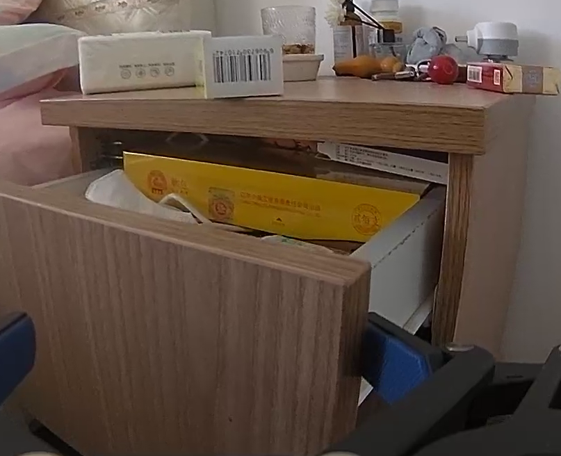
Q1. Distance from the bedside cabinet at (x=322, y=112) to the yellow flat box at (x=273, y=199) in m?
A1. 0.113

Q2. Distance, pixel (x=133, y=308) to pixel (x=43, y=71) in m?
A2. 0.547

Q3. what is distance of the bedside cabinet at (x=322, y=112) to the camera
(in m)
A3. 0.295

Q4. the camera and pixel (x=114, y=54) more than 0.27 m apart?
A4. Yes

